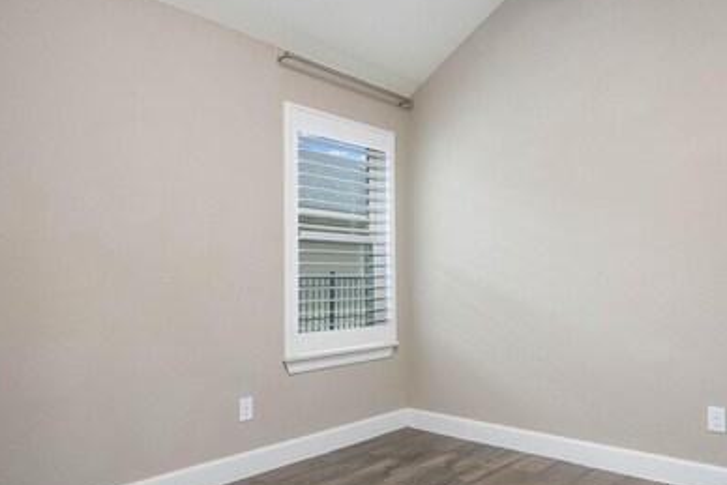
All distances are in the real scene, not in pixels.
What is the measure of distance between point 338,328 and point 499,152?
153cm

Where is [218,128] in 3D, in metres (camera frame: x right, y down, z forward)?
(-0.73, -0.58, 2.96)

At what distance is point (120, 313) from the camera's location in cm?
257

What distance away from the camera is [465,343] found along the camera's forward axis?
3.50 m

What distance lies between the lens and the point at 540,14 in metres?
3.25

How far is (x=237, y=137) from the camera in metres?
3.03

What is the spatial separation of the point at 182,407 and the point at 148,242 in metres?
0.82

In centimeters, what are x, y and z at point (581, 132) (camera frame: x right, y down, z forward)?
(127, -63, 301)

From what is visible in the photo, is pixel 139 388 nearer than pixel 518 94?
Yes

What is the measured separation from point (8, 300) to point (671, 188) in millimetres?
3029

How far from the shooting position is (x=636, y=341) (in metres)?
2.68

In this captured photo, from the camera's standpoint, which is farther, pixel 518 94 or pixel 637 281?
pixel 518 94

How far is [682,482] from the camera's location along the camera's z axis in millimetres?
2445

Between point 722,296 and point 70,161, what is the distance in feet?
9.93

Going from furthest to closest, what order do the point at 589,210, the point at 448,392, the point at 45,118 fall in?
the point at 448,392 → the point at 589,210 → the point at 45,118

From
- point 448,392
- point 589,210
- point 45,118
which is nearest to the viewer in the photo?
point 45,118

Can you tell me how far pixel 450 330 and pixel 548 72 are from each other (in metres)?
1.75

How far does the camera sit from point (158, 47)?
9.13 feet

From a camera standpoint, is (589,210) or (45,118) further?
(589,210)

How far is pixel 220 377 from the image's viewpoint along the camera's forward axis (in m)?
2.87

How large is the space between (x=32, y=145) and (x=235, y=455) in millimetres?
1720

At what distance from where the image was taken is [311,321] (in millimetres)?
3289

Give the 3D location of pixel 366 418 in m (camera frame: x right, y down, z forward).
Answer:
(0.03, 1.18, 3.53)
